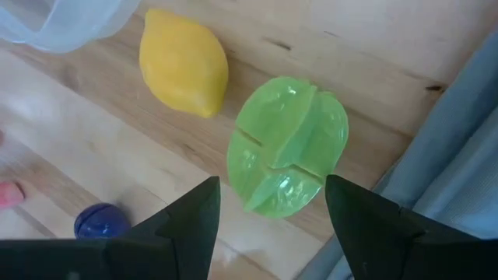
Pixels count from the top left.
1. Using camera axes x right, y down, z forward, what displacement in millimetres would take the gripper's fingertips to the green toy vegetable?
(5, -20, -8)
2. In millimetres, what is the displacement from the camera's optical center to the small yellow lemon-shaped toy? Use the axes x right, y down, z forward.
(-31, -36, 118)
